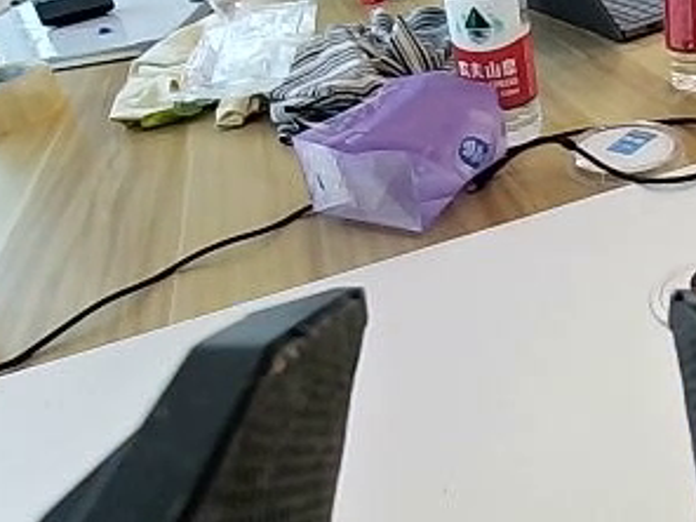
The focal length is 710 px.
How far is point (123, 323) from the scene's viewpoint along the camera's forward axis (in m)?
0.481

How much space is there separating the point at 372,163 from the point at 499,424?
0.221 meters

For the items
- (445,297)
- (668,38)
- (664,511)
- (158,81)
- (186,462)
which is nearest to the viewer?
(186,462)

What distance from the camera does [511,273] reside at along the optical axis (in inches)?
15.43

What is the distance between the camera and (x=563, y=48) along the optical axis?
0.683 meters

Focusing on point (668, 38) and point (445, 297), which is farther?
point (668, 38)

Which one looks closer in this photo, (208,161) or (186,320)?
(186,320)

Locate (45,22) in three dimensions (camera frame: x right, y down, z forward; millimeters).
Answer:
(-431, -353, 1164)

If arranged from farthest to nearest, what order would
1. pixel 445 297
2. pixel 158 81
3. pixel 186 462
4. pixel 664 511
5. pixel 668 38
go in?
pixel 158 81
pixel 668 38
pixel 445 297
pixel 664 511
pixel 186 462

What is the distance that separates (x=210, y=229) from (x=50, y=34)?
0.723 m

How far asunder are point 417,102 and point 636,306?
21.8 cm

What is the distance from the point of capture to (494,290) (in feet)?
1.262

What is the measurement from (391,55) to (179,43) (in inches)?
11.42

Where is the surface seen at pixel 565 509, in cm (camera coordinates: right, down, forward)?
(8.4, 9.7, 26.7)

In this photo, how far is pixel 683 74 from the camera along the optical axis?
1.813 ft

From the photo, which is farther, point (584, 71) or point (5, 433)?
point (584, 71)

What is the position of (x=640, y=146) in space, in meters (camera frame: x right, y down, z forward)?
(0.205, -0.081, 0.472)

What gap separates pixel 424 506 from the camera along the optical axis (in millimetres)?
290

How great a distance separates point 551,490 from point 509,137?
12.86 inches

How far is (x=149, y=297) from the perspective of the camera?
0.501 metres

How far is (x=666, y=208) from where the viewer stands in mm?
400

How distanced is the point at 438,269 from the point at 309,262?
10.2 cm

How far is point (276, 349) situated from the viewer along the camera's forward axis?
3.04 inches
